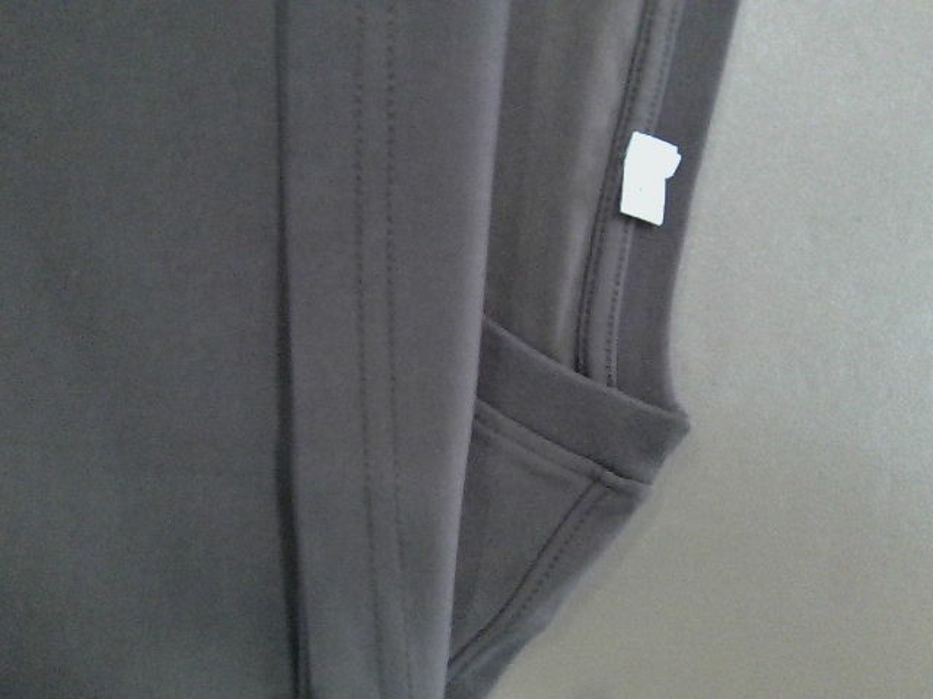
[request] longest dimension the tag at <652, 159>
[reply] approx. 1.9 cm
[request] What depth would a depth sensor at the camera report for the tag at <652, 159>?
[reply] approx. 15.6 cm
